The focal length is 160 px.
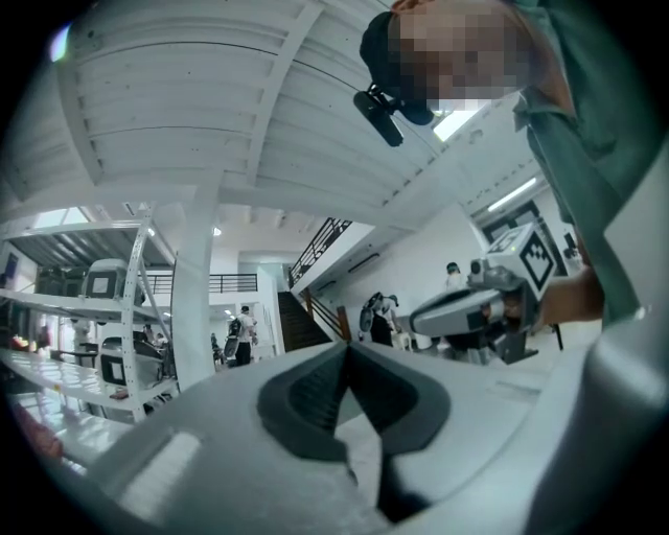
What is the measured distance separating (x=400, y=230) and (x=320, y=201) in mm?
2132

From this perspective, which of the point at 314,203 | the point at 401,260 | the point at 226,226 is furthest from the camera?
the point at 226,226

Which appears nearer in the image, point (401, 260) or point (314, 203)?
point (314, 203)

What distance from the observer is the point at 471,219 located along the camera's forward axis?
2.886 m

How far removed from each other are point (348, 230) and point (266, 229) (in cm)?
549.5

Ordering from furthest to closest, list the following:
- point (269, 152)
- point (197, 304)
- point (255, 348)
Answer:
point (255, 348) > point (269, 152) > point (197, 304)

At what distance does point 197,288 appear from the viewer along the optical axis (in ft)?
2.935

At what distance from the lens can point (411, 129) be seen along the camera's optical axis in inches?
52.12

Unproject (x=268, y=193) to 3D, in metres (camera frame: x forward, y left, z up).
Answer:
(1.550, 0.793, 0.800)

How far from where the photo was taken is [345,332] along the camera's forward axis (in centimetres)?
354.7

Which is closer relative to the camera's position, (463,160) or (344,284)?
(463,160)

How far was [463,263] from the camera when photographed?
255.2 centimetres

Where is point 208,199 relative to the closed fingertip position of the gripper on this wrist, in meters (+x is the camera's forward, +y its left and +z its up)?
(1.040, 1.234, 0.685)

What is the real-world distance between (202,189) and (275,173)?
802 mm

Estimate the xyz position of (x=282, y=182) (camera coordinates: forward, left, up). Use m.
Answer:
(1.715, 0.700, 1.024)

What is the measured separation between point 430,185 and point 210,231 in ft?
9.688

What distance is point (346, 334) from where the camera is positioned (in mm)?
3531

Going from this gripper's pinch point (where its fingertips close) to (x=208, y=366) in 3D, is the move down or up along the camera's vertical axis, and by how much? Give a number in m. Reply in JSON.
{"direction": "down", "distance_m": 0.653}

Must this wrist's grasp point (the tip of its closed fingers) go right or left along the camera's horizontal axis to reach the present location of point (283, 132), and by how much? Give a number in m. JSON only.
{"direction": "left", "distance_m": 0.544}

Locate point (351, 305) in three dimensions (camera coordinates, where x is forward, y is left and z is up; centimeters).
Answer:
(494.9, -35.0, -123.8)

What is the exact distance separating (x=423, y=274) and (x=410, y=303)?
2.424 ft

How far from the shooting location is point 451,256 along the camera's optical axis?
274.3 cm

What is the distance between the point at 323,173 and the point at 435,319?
2.036 meters

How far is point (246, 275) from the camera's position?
236.15 inches

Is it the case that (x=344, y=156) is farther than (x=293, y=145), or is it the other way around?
(x=344, y=156)

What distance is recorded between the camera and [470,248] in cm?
245.8

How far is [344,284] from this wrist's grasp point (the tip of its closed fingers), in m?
5.163
